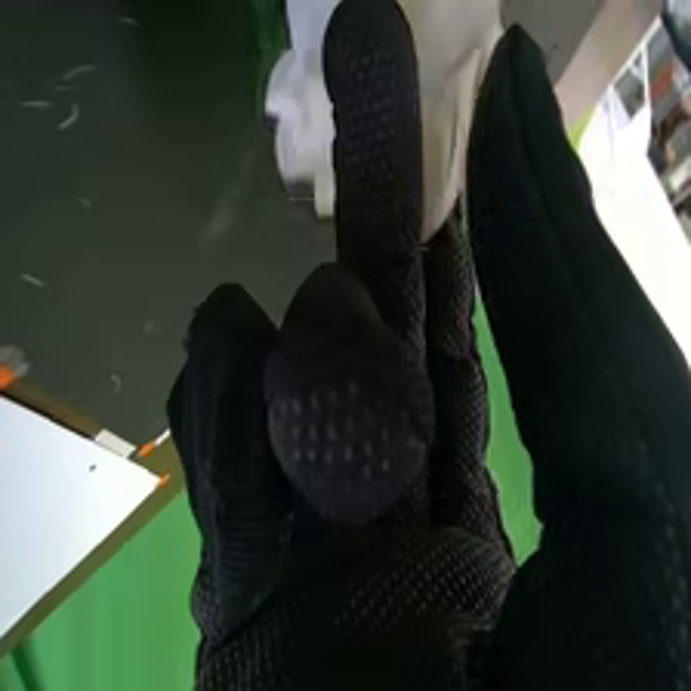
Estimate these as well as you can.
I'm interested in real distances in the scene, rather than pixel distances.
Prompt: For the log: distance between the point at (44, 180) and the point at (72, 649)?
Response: 1285 millimetres

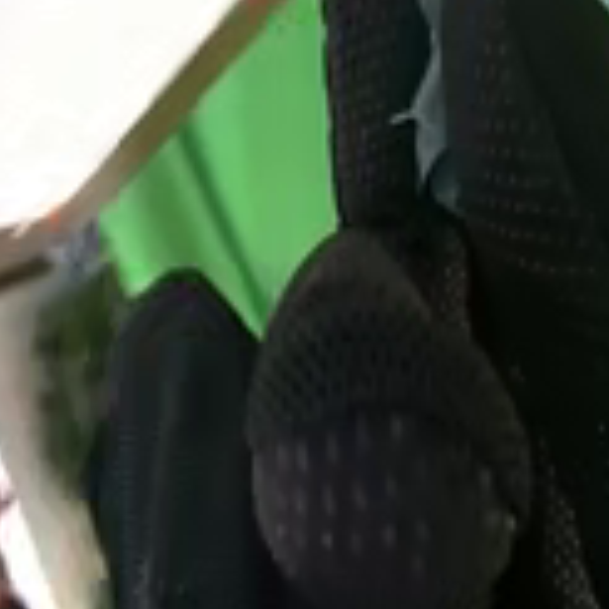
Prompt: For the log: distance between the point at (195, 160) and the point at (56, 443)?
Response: 1861 millimetres

